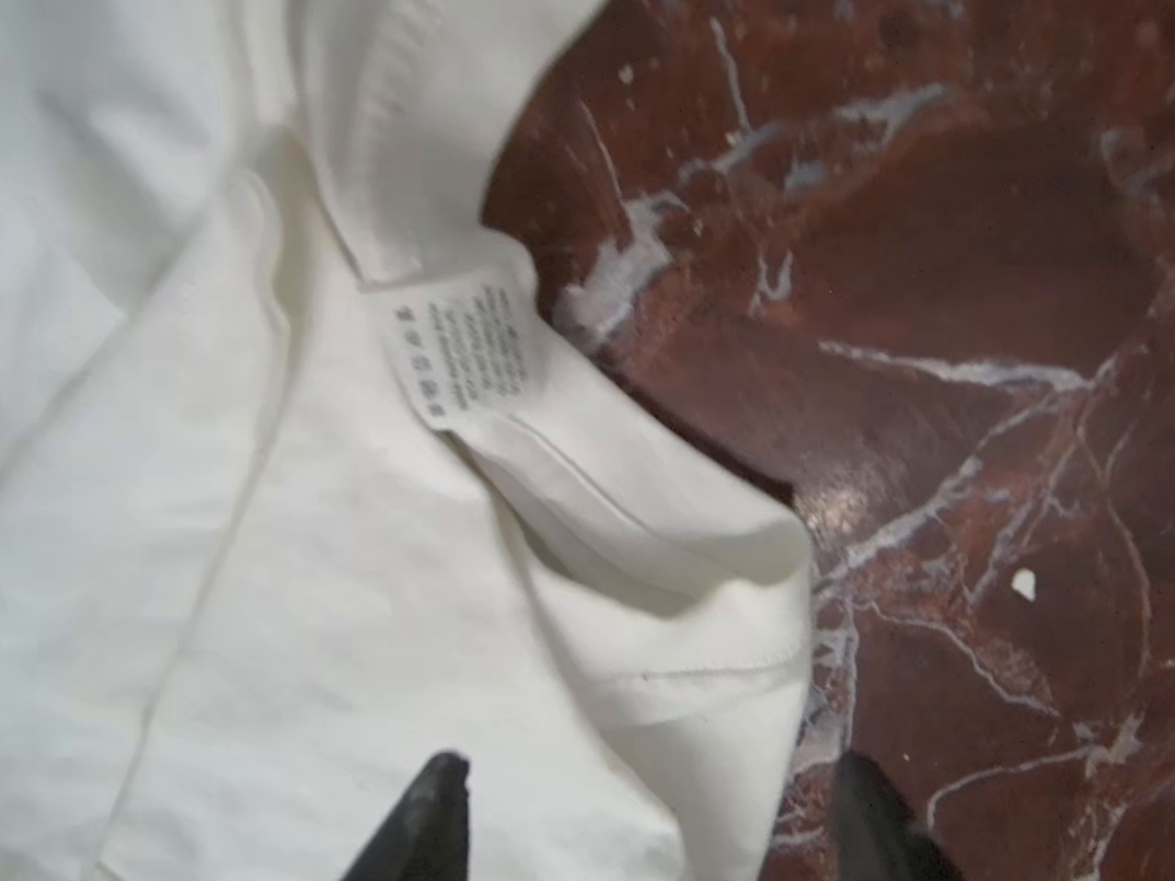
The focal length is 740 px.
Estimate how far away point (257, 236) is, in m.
0.14
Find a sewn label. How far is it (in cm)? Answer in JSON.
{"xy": [460, 322], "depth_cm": 13.2}
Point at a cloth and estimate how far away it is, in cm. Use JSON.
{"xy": [102, 8], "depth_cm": 13.8}
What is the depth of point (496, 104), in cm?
14.2
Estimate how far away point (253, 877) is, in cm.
18.6
